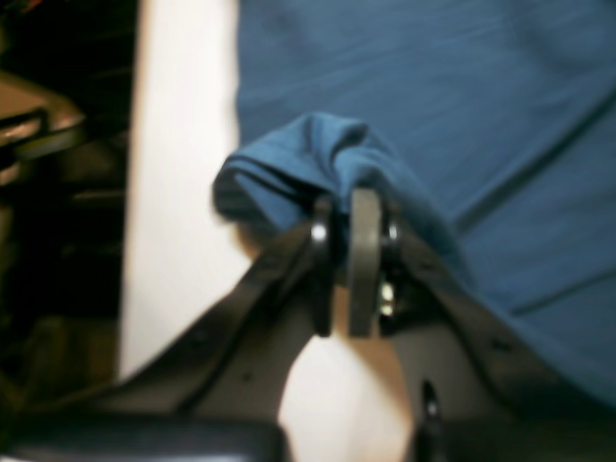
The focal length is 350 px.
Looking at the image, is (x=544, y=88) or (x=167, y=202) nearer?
(x=544, y=88)

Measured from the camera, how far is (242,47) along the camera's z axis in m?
0.328

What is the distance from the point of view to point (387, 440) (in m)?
0.235

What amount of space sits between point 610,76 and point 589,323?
0.514ft

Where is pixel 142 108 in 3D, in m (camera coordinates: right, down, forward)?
(-0.165, -0.124, 0.374)

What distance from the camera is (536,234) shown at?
213 millimetres

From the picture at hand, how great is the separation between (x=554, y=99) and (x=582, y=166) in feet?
0.161

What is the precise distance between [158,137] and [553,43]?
34.3cm

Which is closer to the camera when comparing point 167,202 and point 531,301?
point 531,301

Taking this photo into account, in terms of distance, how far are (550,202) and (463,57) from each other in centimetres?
12.3

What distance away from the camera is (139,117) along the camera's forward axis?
37.4 centimetres

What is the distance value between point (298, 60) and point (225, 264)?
0.608 feet

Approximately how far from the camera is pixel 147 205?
355 millimetres

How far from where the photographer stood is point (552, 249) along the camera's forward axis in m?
0.206

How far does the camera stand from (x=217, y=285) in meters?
0.309

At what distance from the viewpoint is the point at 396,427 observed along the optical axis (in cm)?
23.3

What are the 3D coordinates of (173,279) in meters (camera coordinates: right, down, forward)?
(-0.120, 0.044, 0.331)

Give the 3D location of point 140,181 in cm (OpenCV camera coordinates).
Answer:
(-16.2, -4.9, 36.3)

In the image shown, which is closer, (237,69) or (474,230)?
(474,230)

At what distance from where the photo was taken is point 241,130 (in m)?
0.318

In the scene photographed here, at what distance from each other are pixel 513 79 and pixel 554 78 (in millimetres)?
26
